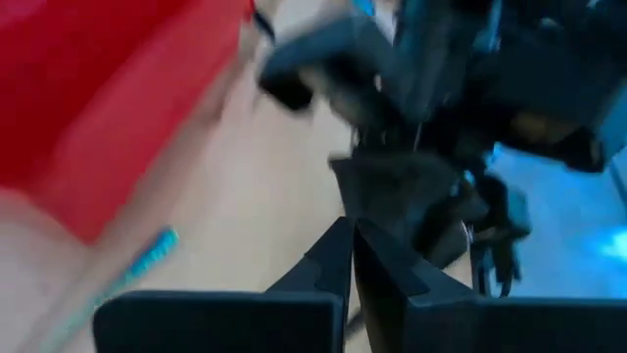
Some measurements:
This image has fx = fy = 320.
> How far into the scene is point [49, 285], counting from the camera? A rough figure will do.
0.21 meters.
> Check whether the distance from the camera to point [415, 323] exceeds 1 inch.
Yes.
